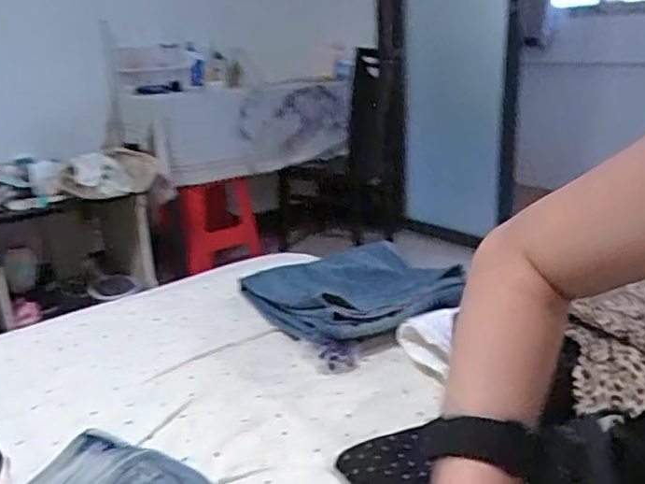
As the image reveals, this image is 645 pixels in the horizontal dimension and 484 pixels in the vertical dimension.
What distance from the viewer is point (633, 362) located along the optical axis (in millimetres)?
591

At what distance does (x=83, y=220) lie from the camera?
2.419m

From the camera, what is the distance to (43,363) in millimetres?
922

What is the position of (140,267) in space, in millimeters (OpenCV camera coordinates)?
(-815, 116, 2750)

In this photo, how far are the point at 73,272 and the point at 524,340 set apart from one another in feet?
8.262

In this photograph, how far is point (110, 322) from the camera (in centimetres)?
104.6

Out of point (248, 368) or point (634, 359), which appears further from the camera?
point (248, 368)

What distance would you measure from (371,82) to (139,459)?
2.435m

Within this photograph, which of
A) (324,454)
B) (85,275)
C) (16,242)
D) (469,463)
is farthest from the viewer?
(85,275)

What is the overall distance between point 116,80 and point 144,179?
578mm

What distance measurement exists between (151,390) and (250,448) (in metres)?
0.213

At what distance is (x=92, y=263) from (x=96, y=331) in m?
1.692

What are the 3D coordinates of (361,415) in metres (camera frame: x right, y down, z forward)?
(0.050, 0.220, 0.761)

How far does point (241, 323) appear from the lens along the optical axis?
104.8cm

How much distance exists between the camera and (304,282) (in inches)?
43.11

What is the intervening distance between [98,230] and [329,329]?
73.47 inches

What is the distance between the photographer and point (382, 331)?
930 mm

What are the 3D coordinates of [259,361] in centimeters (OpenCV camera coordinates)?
(-9.5, 17.9, 91.1)

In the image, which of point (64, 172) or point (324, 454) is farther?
point (64, 172)

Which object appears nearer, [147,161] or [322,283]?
[322,283]

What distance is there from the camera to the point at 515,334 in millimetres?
345

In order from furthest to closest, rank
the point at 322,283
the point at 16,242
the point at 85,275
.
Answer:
the point at 85,275, the point at 16,242, the point at 322,283

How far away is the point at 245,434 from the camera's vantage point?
731mm
